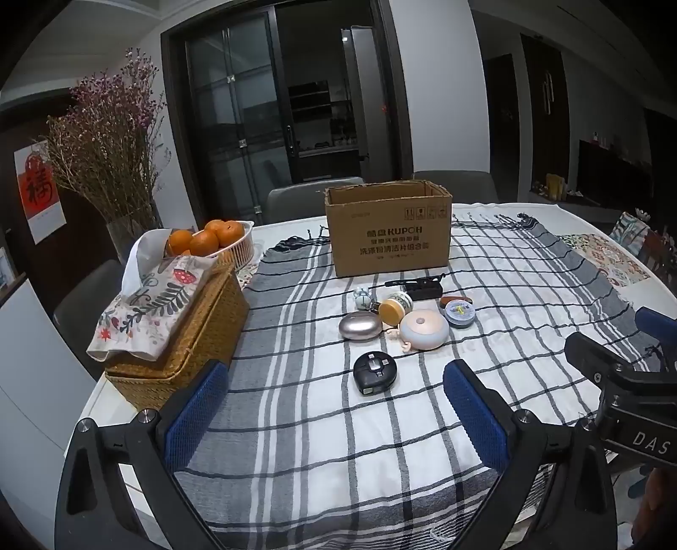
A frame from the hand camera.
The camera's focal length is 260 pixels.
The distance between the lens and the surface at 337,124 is two hundred ninety-four centimetres.
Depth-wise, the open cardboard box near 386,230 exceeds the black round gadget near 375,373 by sixteen centimetres.
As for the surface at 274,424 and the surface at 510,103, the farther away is the surface at 510,103.
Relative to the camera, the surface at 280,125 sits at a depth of one hundred forty-three centimetres.
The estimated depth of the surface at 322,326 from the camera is forty-one centimetres.
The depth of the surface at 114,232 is thirty-four centimetres.
